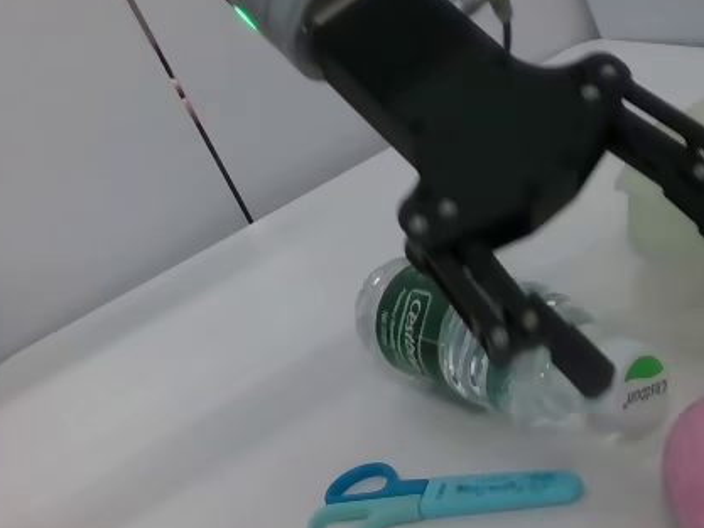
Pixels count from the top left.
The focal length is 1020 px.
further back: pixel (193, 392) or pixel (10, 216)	pixel (10, 216)
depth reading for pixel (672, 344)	461 millimeters
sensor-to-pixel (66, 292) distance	865 millimeters
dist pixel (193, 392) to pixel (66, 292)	269 millimeters
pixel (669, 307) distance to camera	488 millimeters
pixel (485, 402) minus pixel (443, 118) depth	120 millimeters
